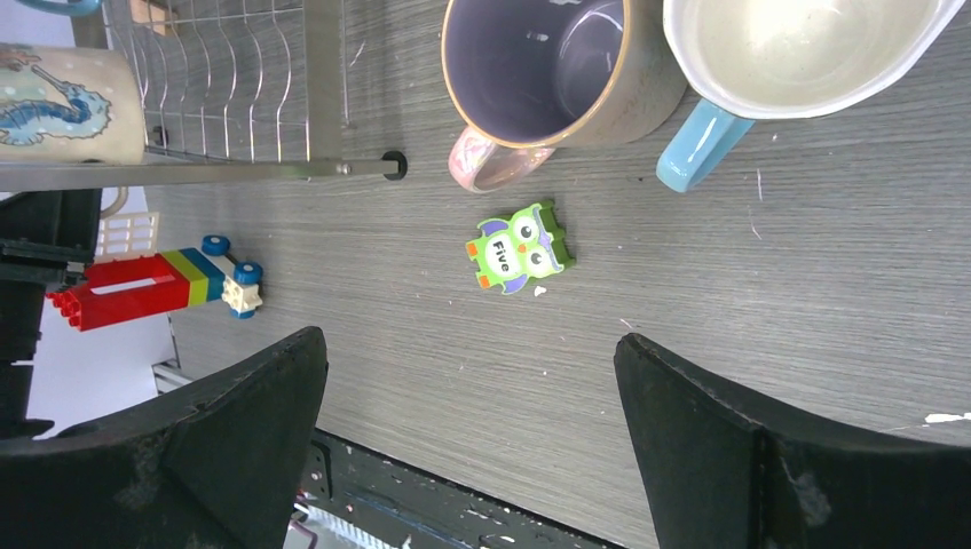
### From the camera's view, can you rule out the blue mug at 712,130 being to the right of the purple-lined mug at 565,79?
no

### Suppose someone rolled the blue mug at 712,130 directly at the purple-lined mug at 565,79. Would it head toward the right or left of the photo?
left

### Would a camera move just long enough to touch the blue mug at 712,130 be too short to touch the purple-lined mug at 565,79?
yes

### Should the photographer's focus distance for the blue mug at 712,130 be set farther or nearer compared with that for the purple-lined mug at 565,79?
nearer

